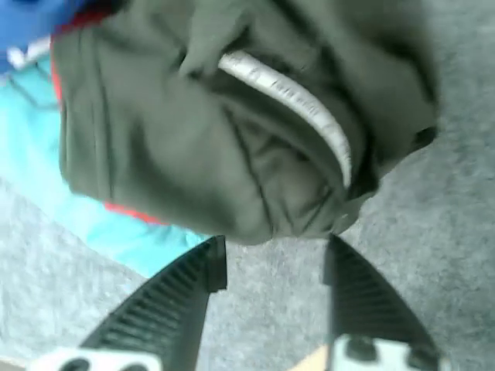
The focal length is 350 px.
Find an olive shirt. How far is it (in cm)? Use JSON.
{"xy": [202, 139], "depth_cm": 16.7}
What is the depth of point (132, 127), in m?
0.161
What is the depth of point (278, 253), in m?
0.244
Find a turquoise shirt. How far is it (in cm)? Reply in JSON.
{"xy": [46, 171], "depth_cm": 21.1}
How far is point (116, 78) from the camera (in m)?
0.155
